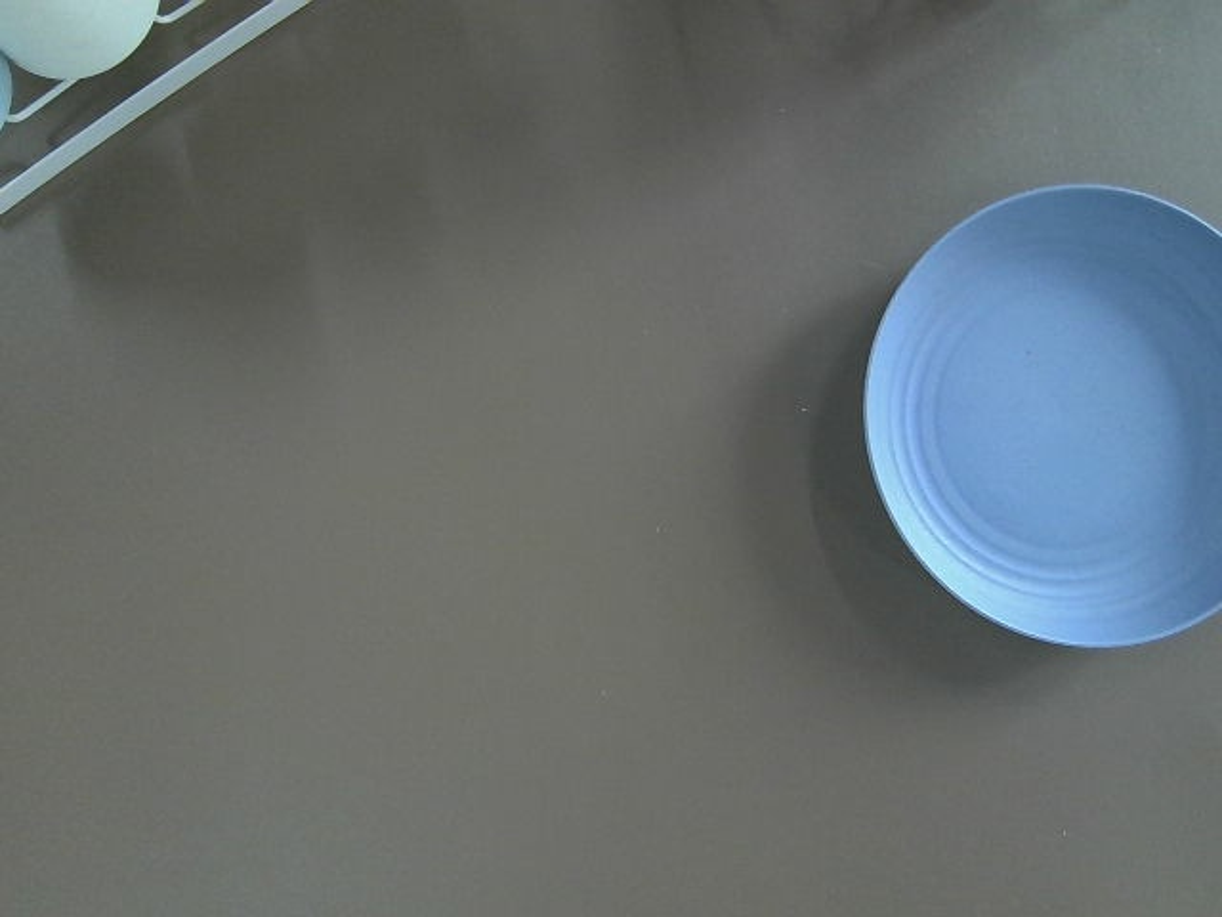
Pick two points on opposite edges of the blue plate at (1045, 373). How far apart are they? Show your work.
Physical span ≈ 22.0 cm
Edges: (1043, 190), (1043, 639)
Span in the image = 639 - 190 = 449 px
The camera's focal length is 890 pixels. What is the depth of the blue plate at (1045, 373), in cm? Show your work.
Depth = focal length · physical span / span in the image = 890 · 22.0 / 449 = 43.6 cm
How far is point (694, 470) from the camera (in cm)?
44.5
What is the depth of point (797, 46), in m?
0.46
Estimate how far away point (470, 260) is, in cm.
44.5
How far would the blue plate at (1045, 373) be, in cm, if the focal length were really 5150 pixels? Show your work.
Depth = focal length · physical span / span in the image = 5150 · 22.0 / 449 = 252.3 cm
